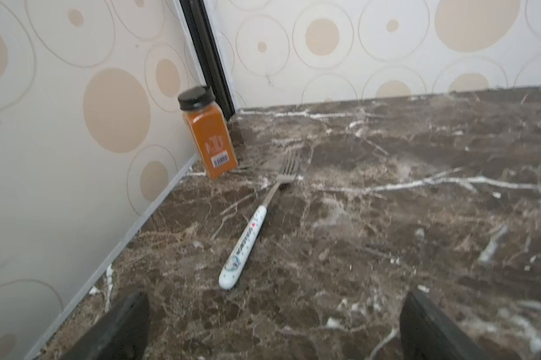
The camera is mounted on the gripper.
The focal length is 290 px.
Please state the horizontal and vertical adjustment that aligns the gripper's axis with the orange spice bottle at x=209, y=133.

Left by 7.6 centimetres and down by 6.3 centimetres.

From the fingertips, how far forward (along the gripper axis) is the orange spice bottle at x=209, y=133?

Roughly 25.9 centimetres.

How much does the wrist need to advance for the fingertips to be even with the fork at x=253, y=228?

Roughly 15.0 centimetres.

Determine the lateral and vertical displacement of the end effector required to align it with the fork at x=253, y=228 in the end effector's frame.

Left by 1.8 centimetres and down by 10.5 centimetres.

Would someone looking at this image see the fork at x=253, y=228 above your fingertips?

Yes.

